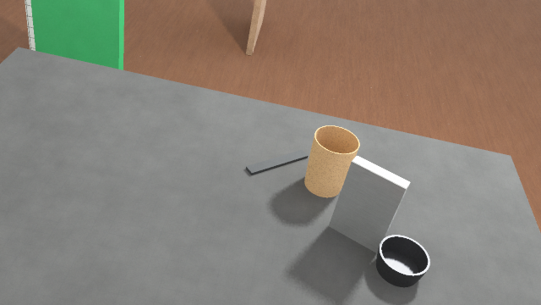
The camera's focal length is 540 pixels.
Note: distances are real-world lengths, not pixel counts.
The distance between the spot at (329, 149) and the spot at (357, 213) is 12 cm.
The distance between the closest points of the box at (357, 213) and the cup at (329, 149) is 4 cm.
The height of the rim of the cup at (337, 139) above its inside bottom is 7 cm.
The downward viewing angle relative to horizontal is 38 degrees.
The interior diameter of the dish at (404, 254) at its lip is 5 cm.
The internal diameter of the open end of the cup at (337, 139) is 5 cm.
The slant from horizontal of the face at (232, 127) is 0 degrees.
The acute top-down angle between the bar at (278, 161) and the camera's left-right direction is 34 degrees.
